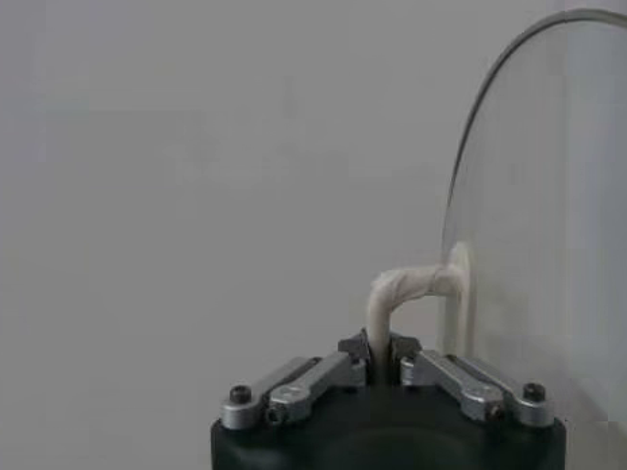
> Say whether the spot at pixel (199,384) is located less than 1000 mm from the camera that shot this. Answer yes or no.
Yes
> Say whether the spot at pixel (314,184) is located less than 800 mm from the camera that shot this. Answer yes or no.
Yes
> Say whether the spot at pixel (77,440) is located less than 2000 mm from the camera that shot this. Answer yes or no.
Yes
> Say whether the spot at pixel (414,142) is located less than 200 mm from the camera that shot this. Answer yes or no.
No
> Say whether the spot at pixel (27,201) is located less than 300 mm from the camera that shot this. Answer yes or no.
No
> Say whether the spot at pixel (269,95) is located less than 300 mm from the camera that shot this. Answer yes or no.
No
